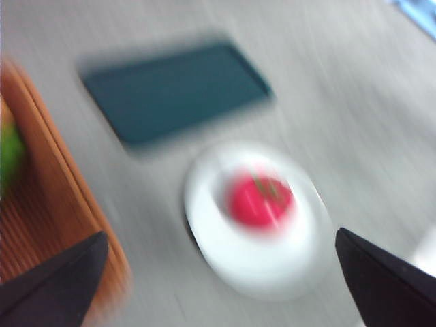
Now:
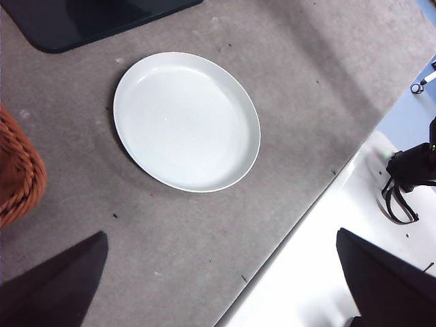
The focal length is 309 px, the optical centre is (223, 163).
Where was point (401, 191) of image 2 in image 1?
out of view
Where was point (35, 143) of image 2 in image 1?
[114, 229]
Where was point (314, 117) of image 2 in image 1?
[380, 202]
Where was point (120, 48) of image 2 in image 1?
[192, 139]
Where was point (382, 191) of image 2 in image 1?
out of view
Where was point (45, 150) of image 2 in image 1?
[123, 236]
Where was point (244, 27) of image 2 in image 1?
[305, 113]
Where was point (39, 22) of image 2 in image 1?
[126, 119]
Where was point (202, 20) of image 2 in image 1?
[265, 109]
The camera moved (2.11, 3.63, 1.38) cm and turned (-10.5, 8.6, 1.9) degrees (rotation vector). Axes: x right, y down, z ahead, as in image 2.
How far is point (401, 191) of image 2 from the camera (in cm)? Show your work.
In image 1: out of view, so can't triangulate
Estimated depth ≈ 52.9 cm
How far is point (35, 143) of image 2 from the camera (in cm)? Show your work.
In image 1: (114, 229)
Lens distortion: small
Corrected for the turn = (114, 229) rotated by (10.5, -8.6, -1.9) degrees = (63, 178)
Parallax in y = 178 - 143 = 35 px
Pixels from centre = 178 - 163 = 15 px
Depth = (focal length × move down - pixels from centre × move ahead) / parallax = (309 × 3.63 - 15 × 1.38) / 35 = (1121.67 - 20.7) / 35 = 1100.97 / 35 = 31.5 cm
